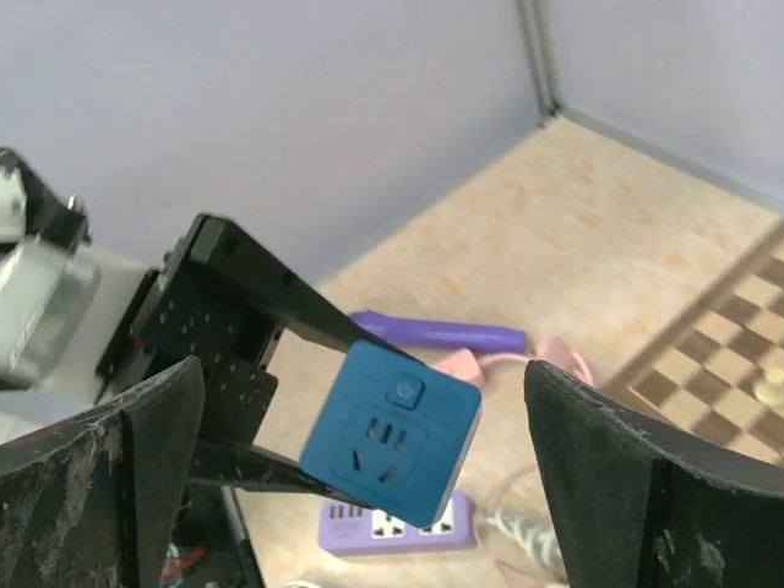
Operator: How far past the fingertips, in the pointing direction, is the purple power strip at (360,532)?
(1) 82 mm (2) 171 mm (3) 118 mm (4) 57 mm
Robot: 1
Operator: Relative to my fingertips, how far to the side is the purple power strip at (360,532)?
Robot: Left by 13 mm.
